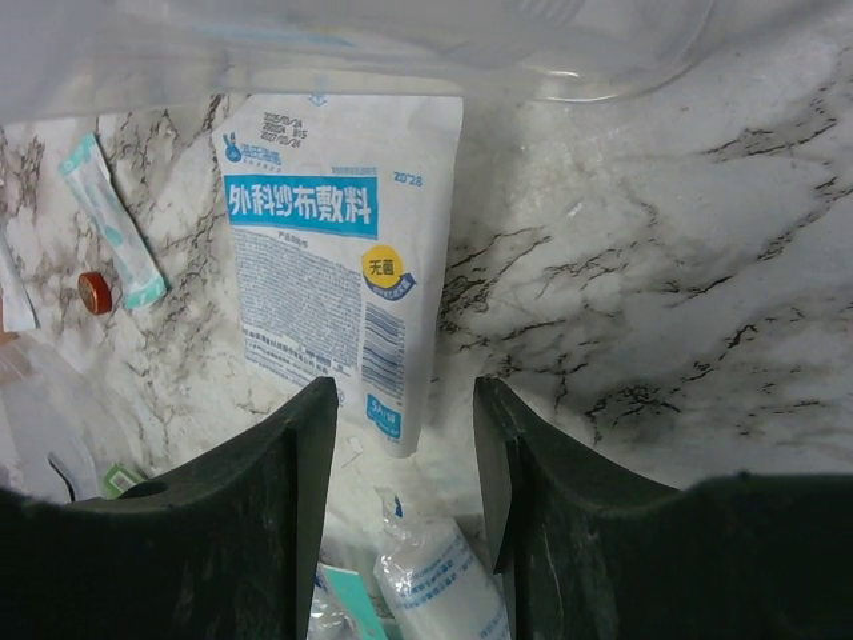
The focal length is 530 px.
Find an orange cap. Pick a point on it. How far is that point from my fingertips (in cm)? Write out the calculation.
Where the fingertips would meet: at (404, 387), depth ≈ 14.9 cm
Orange cap: at (93, 287), depth ≈ 29.7 cm
Forward = object depth - fingertip depth = 29.7 - 14.9 = 14.8 cm
Right of the fingertips ≈ -18.5 cm
Down from the fingertips ≈ -3.8 cm
Distance = √(forward² + right² + down²) = √(14.8² + (-18.5)² + (-3.8)²) = 24.0 cm
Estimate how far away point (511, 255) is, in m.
0.143
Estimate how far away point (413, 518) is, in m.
0.173
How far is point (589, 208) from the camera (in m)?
0.127
